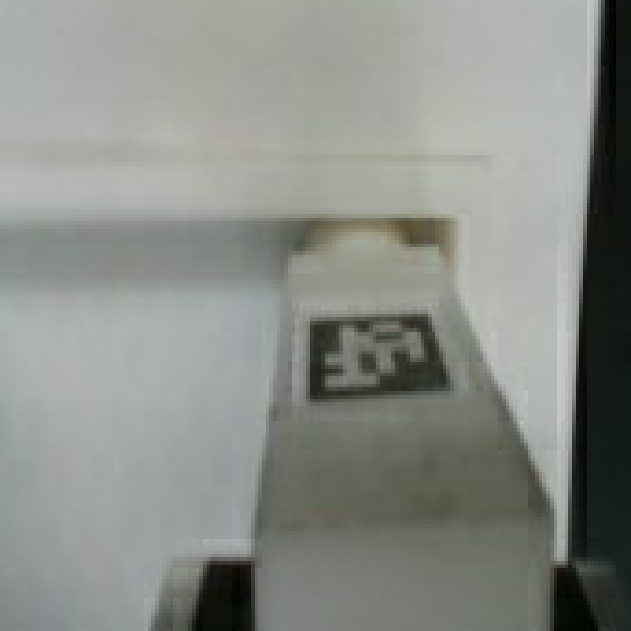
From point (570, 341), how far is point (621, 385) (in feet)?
0.139

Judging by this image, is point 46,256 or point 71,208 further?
point 46,256

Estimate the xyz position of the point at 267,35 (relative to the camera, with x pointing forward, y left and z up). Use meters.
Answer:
(0.115, 0.009, 0.031)

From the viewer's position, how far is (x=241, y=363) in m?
0.155

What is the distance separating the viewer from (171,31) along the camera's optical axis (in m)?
0.116

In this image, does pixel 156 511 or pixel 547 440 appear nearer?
pixel 547 440

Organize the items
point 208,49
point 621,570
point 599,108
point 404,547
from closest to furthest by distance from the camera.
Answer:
1. point 404,547
2. point 208,49
3. point 599,108
4. point 621,570

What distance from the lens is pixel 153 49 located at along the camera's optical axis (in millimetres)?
117

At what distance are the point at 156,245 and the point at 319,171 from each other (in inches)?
2.02

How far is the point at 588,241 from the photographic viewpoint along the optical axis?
0.487ft

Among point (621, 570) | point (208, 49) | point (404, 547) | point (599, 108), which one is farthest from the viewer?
point (621, 570)

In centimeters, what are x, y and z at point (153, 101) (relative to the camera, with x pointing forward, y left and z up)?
(11.8, 3.2, 2.4)

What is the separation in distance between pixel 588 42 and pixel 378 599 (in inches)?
3.35

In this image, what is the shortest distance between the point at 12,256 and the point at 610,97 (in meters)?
0.151

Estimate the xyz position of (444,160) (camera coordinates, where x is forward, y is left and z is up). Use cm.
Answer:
(11.8, -2.7, 1.8)

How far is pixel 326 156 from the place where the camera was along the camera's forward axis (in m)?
0.119

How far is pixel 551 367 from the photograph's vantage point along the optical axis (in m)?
0.125

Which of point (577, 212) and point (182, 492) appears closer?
point (577, 212)

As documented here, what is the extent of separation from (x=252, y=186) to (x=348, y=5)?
0.092ft

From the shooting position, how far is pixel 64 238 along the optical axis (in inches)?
5.91

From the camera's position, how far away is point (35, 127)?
0.120m

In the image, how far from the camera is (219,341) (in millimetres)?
154
